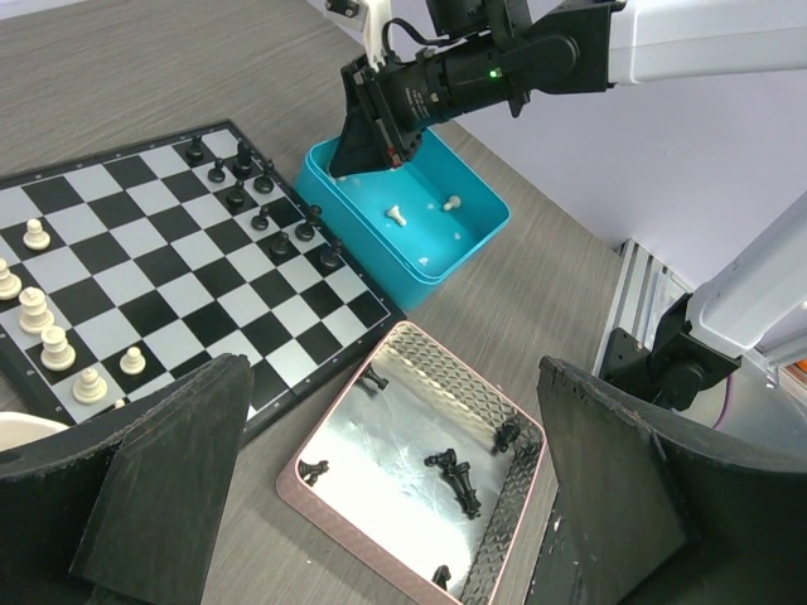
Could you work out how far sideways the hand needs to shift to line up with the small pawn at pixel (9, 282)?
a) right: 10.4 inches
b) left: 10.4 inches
b
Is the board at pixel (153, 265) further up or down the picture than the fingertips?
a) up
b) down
a
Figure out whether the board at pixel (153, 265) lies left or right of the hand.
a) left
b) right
a
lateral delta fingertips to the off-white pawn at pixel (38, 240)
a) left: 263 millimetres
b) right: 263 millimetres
a
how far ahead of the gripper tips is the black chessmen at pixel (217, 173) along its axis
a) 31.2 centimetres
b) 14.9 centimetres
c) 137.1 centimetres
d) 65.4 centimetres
a
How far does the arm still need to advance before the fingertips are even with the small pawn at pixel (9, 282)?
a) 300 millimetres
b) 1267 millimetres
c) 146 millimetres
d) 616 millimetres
c
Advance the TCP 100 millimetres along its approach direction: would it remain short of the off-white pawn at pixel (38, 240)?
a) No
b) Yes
b
